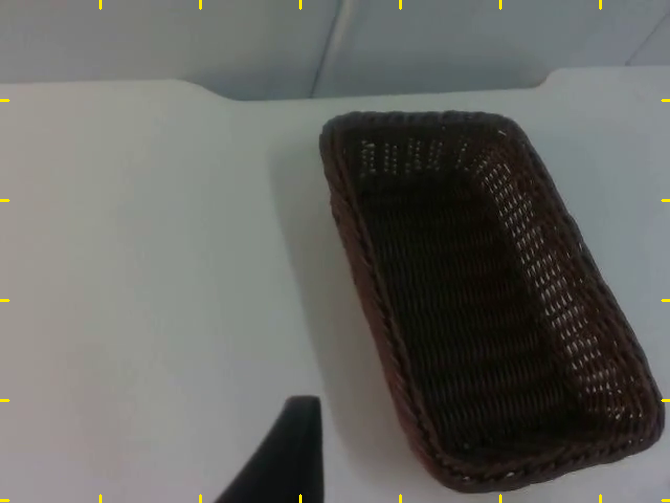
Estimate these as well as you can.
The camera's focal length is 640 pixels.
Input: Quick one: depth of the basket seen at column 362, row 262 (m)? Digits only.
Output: 0.448
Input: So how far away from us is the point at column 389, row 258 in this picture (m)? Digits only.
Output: 0.532
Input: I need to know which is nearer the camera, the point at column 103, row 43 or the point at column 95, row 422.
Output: point at column 95, row 422
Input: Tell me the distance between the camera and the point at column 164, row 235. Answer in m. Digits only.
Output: 0.499
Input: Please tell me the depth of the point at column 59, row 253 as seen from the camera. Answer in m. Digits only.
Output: 0.467
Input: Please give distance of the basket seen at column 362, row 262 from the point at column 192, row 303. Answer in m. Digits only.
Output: 0.131
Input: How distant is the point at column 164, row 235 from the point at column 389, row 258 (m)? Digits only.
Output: 0.181
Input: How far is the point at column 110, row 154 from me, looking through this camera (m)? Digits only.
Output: 0.525
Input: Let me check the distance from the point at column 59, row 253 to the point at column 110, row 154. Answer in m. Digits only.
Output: 0.101
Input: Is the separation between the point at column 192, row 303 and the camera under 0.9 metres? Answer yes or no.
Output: yes
